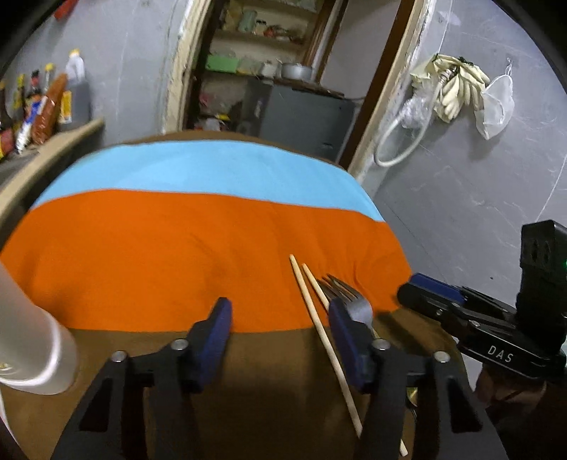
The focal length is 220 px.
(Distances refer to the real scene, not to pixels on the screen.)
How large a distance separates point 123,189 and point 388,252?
0.33 m

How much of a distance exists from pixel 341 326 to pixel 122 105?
727 mm

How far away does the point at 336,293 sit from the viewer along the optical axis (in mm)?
179

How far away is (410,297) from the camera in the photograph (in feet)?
0.46

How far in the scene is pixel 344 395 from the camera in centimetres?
11.7

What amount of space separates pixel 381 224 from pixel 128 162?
1.249ft

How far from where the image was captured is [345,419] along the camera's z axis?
10.4cm

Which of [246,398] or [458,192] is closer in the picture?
[246,398]

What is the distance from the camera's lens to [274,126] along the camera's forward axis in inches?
36.51

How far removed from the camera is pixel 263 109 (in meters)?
0.87

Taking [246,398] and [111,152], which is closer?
[246,398]

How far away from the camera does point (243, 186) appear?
0.25m

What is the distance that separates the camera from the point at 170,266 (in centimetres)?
15.3

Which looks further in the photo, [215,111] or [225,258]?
[215,111]

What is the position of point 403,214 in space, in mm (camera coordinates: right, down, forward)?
(477, -124, 740)

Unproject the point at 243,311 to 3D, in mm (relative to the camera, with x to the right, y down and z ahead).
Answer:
(-26, 46, 149)

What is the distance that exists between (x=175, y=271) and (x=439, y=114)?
0.81m

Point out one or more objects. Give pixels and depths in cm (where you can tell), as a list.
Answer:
- white cup [34, 354]
- fork [349, 301]
- striped cloth [160, 255]: 15.6 cm
